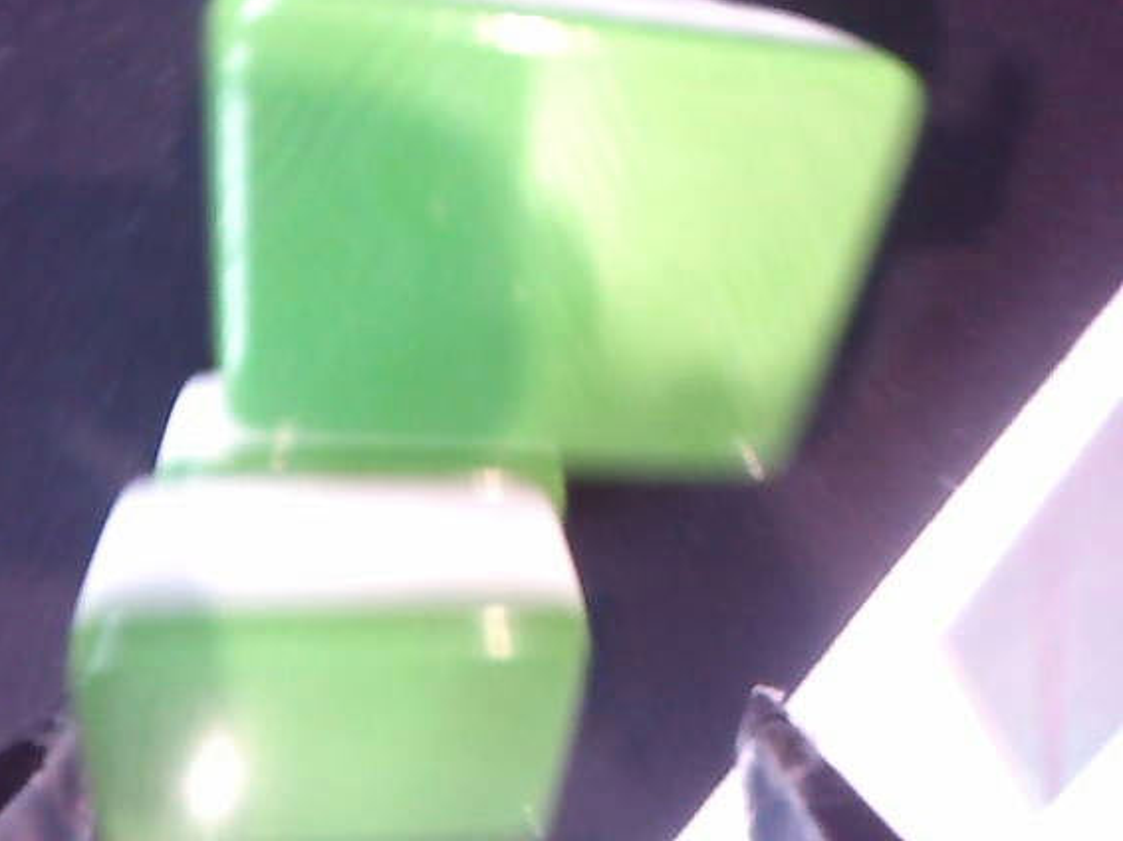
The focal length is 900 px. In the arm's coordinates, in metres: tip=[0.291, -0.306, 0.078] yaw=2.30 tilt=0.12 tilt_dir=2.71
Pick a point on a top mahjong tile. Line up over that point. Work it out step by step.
Top mahjong tile: at (332, 713)
Where the gripper would land: (416, 728)
Offset right in the picture ~ -0.008 m
Offset up in the picture ~ 0.012 m
Picture right, in the arm's axes = (cos(yaw), sin(yaw)) = (cos(2.30), sin(2.30)) = (-0.666, 0.746)
Picture up, in the arm's axes = (-sin(yaw), cos(yaw)) = (-0.746, -0.666)
Move = offset right * picture right + offset up * picture up = -0.008 * (-0.666, 0.746) + 0.012 * (-0.746, -0.666) = (-0.004, -0.014) m
Goal = tip + move = (0.291, -0.306) + (-0.004, -0.014) = (0.287, -0.320) m
Distance to move = sqrt((-0.004)**2 + (-0.014)**2) = 0.015 m
Lined up already (within 0.02 m)? 0.015 < 0.02, so yes
